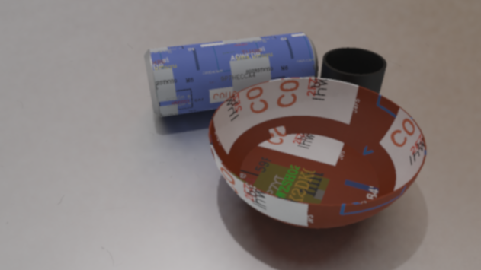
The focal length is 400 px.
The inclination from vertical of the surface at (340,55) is 0°.
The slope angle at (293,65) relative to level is 60°.
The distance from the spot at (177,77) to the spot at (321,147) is 11.7 centimeters.
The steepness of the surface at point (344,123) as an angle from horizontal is 57°.
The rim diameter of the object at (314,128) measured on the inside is 12.6 centimeters.
